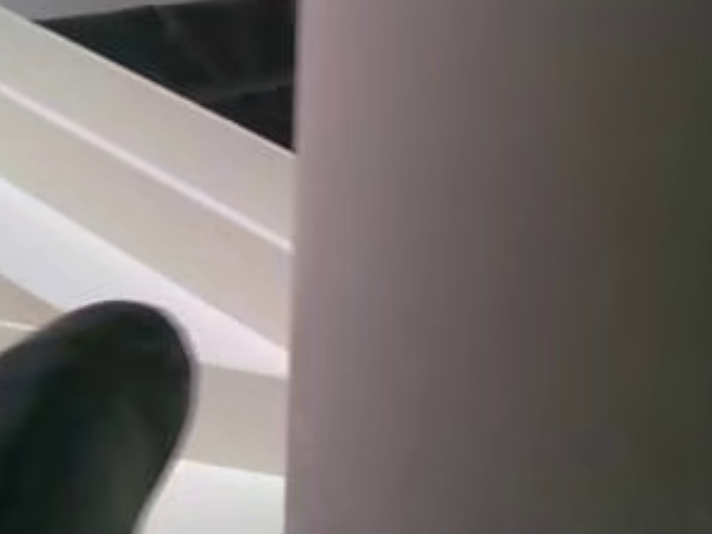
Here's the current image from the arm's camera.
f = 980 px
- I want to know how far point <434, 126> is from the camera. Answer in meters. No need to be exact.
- 0.06 m.
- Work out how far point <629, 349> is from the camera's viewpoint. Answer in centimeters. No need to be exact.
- 6 cm.
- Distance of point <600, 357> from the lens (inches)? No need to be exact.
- 2 in.
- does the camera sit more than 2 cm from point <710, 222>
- Yes.
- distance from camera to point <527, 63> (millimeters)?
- 54 mm.
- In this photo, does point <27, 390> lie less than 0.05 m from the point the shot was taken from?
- No.
